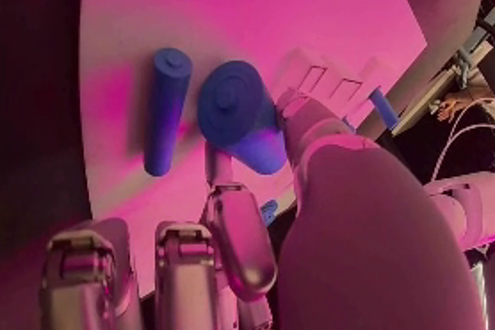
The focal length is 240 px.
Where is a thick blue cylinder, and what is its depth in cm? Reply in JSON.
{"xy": [171, 68], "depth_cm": 7.2}
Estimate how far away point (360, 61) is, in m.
0.191
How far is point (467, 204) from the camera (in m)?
0.342
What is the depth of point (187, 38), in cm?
8.1
